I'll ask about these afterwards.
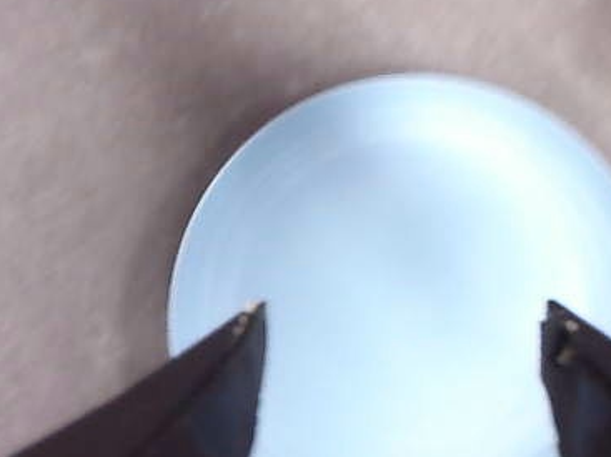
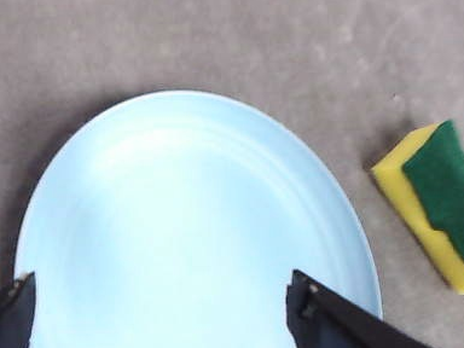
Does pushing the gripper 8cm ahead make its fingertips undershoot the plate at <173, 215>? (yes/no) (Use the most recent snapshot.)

yes

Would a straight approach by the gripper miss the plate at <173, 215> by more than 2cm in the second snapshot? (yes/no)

yes

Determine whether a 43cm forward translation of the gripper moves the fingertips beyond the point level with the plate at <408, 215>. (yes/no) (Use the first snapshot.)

yes

